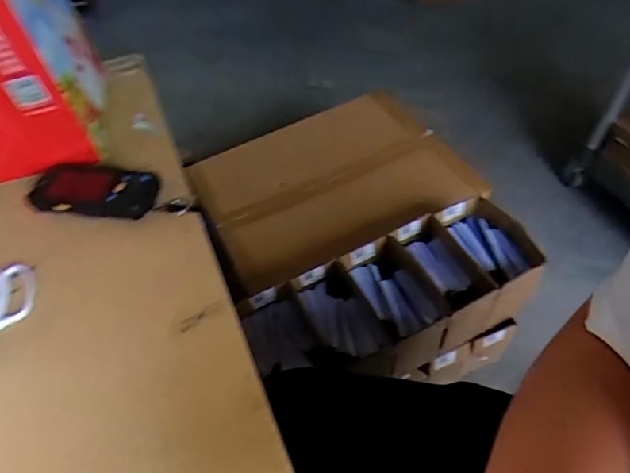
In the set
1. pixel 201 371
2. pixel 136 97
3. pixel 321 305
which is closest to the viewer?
pixel 201 371

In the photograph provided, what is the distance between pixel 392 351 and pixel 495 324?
402 mm

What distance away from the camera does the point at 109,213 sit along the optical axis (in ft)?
1.814

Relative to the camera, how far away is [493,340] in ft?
3.909

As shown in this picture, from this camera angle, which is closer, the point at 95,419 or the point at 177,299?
the point at 95,419

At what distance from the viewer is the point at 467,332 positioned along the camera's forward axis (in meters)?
1.082

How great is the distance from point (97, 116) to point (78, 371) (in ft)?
1.149

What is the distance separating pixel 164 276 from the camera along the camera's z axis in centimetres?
51.8

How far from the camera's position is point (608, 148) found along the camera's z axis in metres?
1.828

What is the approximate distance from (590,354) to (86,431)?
1.395 ft

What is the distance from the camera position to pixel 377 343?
90.2 centimetres

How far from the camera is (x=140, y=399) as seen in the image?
430 mm

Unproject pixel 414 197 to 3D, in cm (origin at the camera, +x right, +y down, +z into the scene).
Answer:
(49.9, -19.7, 230.0)

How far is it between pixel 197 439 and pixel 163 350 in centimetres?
9.6

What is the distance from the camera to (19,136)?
21.98 inches

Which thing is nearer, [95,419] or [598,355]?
[598,355]

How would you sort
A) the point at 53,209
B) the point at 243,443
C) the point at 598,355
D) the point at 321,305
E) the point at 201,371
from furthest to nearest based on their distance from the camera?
the point at 321,305
the point at 53,209
the point at 201,371
the point at 243,443
the point at 598,355

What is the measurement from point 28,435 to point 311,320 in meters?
0.654

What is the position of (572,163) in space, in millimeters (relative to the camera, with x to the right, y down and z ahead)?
(1104, -311, 1969)

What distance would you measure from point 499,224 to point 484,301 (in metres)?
0.330

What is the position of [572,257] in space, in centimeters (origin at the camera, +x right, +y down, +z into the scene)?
(100.4, 8.2, 179.1)

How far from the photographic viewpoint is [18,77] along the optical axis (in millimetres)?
507

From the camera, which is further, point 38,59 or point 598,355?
point 38,59
